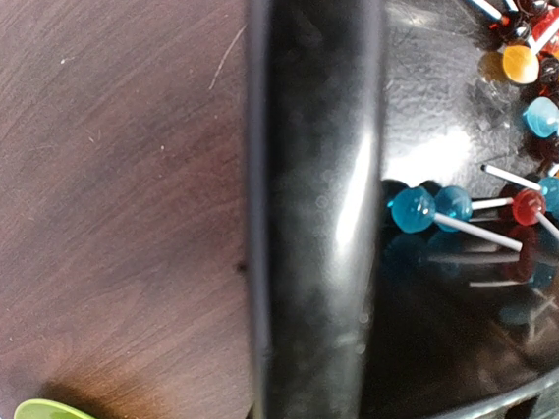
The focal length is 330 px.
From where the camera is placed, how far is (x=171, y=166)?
0.158 m

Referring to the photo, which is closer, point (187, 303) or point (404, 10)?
point (404, 10)

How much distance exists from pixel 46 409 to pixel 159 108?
220 millimetres

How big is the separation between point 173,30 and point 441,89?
136 millimetres

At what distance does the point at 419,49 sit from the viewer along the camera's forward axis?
0.421 feet

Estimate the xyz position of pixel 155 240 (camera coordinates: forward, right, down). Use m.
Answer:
(0.163, -0.064, 0.016)

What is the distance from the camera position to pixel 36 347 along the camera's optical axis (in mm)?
178

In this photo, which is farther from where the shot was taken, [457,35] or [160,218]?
[160,218]

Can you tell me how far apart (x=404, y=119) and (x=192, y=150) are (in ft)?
0.330

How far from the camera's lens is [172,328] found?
0.168 metres

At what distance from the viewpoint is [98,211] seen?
0.535ft

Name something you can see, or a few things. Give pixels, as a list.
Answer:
- tray [311, 206]

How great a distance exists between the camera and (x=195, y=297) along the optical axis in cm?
16.5

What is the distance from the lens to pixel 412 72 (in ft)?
0.428

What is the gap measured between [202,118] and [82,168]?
7.6 cm

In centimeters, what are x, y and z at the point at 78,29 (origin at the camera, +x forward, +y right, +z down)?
(15.2, -12.0, -10.6)

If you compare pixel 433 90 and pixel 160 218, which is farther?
pixel 160 218

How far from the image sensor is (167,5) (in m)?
0.148
